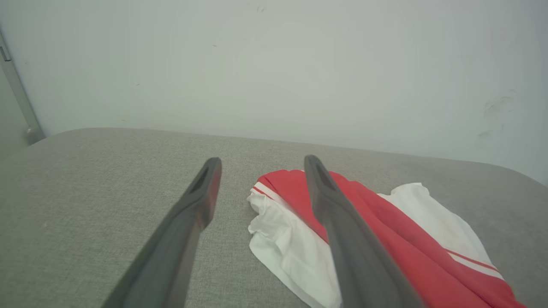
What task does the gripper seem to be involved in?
Handling or folding cloth
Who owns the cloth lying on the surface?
The photo doesn't show who owns the cloth, so I can't tell.
Of the grey fabric-covered table at x=85, y=180 and pixel x=329, y=192, which is a longer way from the camera?
The grey fabric-covered table at x=85, y=180
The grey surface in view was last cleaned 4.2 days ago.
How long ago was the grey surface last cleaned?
4.2 days ago
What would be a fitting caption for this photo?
Gripper above red and white fabric
